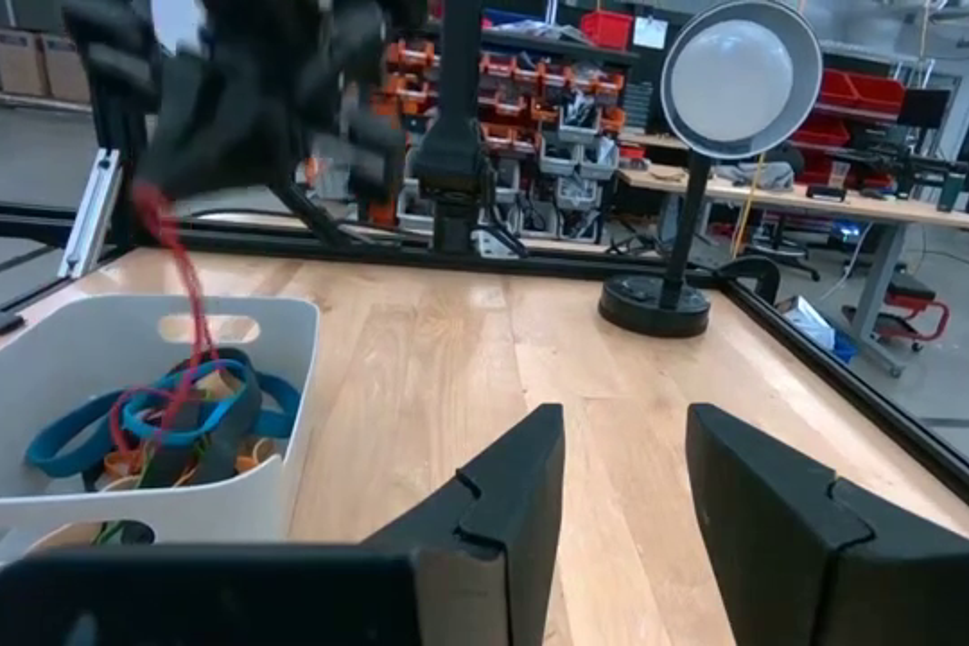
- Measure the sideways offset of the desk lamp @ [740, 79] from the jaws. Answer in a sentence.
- Centering the tool tip on the desk lamp @ [740, 79] calls for a sideways translation of 12.6 centimeters right.
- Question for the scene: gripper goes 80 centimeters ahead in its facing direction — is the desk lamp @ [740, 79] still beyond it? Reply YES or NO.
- NO.
